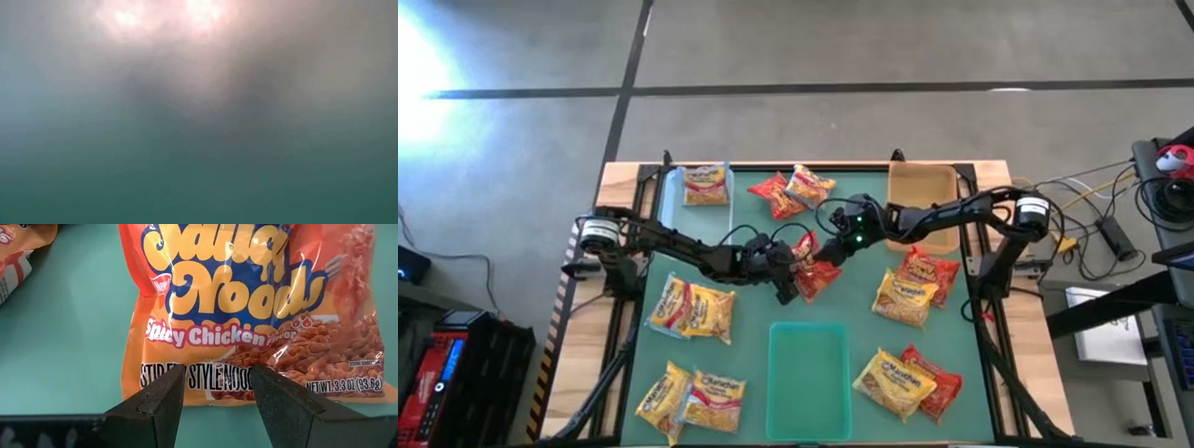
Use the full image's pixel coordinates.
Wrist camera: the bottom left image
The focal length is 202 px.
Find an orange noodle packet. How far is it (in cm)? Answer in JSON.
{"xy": [255, 311], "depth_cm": 9.6}
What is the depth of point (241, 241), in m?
0.09
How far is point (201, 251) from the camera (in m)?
0.09
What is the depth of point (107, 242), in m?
0.14
